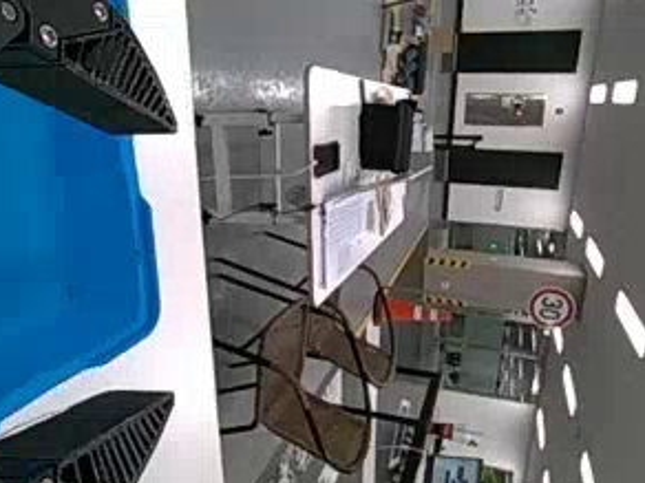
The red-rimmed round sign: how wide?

About 0.42m

